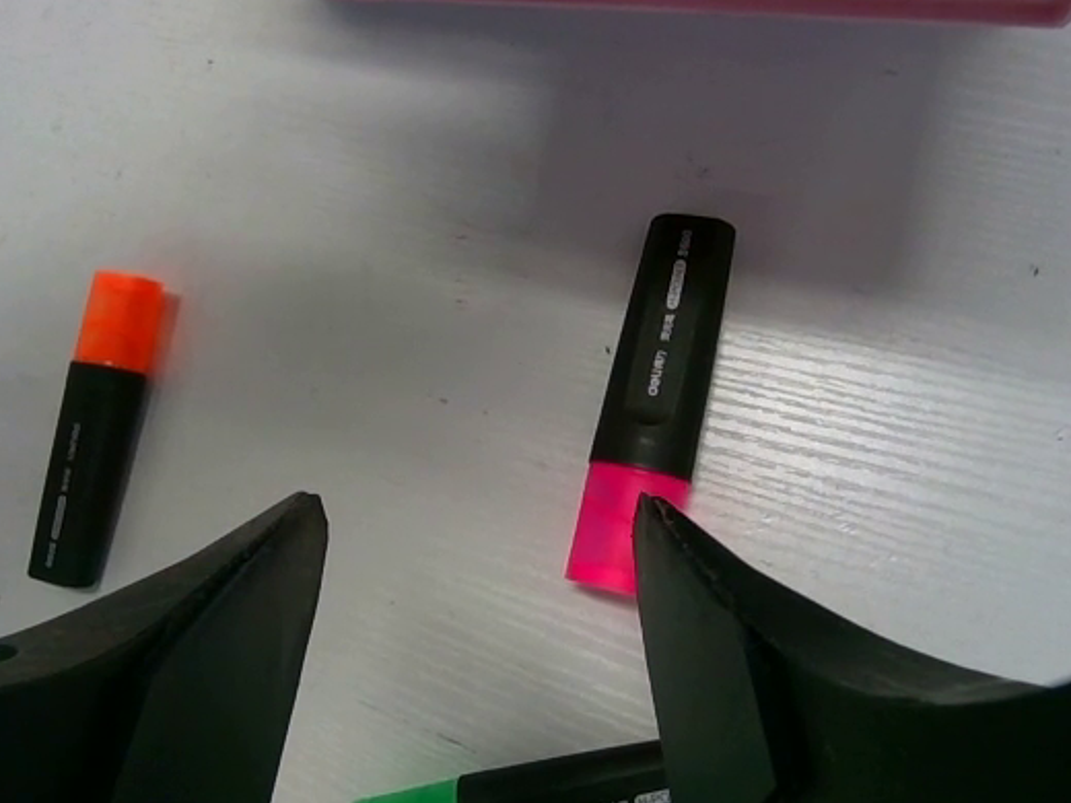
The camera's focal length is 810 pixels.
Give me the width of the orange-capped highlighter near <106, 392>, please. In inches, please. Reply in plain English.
That'd be about 1.0 inches.

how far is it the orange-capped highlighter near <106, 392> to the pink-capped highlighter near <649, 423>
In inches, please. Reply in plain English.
approx 7.0 inches

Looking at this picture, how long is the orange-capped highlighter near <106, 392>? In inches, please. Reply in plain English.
4.1 inches end to end.

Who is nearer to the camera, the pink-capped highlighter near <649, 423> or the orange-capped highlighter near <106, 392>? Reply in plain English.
The pink-capped highlighter sits closer.

